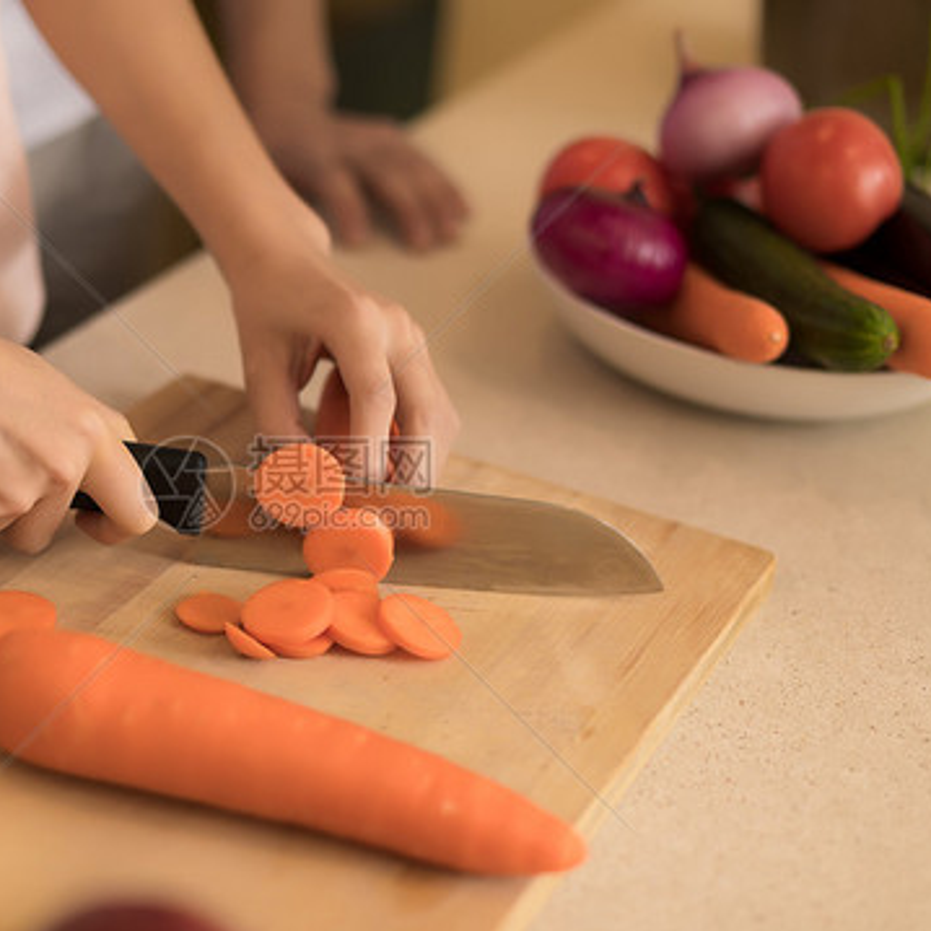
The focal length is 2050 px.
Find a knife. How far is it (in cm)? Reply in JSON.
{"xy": [416, 519], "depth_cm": 84.0}
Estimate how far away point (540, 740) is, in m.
0.758
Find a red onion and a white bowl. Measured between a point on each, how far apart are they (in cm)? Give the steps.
Red onion: at (608, 247), depth ≈ 93.9 cm
White bowl: at (737, 374), depth ≈ 93.2 cm
Gap across the image ≈ 8.2 cm
Depth gap = 93.9 - 93.2 = 0.7 cm
Distance = √(gap across the image² + depth gap²) = √(8.2² + 0.7²) = 8.2 cm
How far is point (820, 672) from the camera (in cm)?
82.2
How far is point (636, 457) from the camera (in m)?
0.954
